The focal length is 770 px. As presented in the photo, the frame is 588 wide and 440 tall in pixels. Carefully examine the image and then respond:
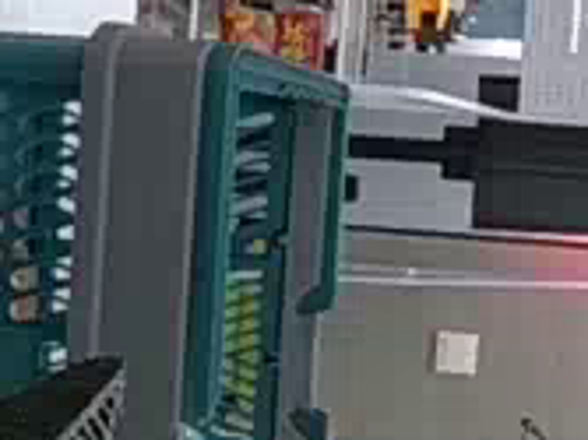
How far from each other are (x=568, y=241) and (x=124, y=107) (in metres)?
2.138

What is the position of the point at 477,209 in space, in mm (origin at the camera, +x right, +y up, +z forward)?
(403, 22, 1639)

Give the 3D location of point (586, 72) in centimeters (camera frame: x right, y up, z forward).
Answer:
(60.6, 30.6, 149.1)

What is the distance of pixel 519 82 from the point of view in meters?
1.626

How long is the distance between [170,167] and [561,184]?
53.80 inches

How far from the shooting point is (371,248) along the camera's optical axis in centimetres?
238.4

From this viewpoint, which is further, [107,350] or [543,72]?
[543,72]

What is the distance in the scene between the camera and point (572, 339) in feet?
7.408

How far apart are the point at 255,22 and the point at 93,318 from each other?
4.287 ft

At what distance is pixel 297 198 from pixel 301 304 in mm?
83

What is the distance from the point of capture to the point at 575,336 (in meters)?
2.255

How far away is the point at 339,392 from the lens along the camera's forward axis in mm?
2430

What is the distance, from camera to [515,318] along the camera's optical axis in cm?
229.1

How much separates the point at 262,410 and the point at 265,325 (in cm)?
6.7

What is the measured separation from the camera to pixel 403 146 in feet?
5.107

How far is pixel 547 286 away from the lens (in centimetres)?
210.9

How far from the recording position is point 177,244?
0.318 metres

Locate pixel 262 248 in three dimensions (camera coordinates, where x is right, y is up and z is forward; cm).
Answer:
(-2.2, -2.1, 61.9)
